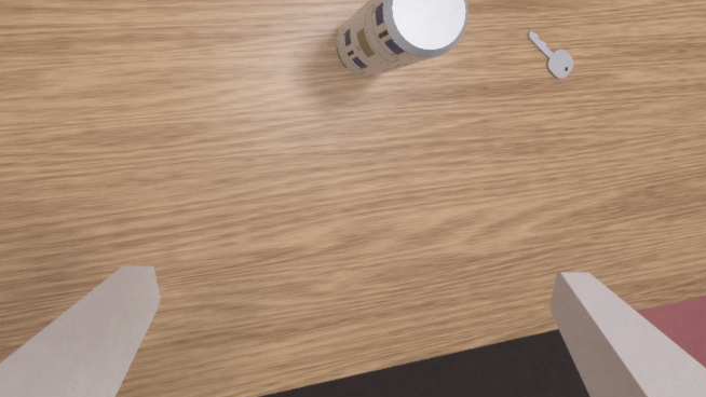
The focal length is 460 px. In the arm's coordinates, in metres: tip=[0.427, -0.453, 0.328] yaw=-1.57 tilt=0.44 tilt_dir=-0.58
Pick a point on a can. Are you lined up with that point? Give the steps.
Can: pixel (405, 23)
Spot straight below the gripper: (271, 172)
Gap right in the picture ≈ 0.065 m
Gap up in the picture ≈ 0.098 m
Picture right, in the arm's axes = (cos(yaw), sin(yaw)) = (cos(-1.57), sin(-1.57)) = (0.001, -1.000)
Picture up, in the arm's axes = (-sin(yaw), cos(yaw)) = (1.000, 0.001)
Move = gap right × picture right + gap up × picture up = 0.065 × (0.001, -1.000) + 0.098 × (1.000, 0.001) = (0.098, -0.065) m
New position = tip + move = (0.427, -0.453) + (0.098, -0.065) = (0.525, -0.518) m
Length of the move = √(0.098² + (-0.065)²) = 0.118 m
Lined up (within 0.02 m)? 0.118 ≥ 0.02, so no
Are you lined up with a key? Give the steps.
Key: pixel (554, 58)
Spot straight below the gripper: (271, 172)
Gap right in the picture ≈ 0.263 m
Gap up in the picture ≈ 0.102 m
Picture right, in the arm's axes = (cos(yaw), sin(yaw)) = (cos(-1.57), sin(-1.57)) = (0.001, -1.000)
Picture up, in the arm's axes = (-sin(yaw), cos(yaw)) = (1.000, 0.001)
Move = gap right × picture right + gap up × picture up = 0.263 × (0.001, -1.000) + 0.102 × (1.000, 0.001) = (0.102, -0.263) m
New position = tip + move = (0.427, -0.453) + (0.102, -0.263) = (0.529, -0.716) m
Length of the move = √(0.102² + (-0.263)²) = 0.282 m
Lined up (within 0.02 m)? 0.282 ≥ 0.02, so no
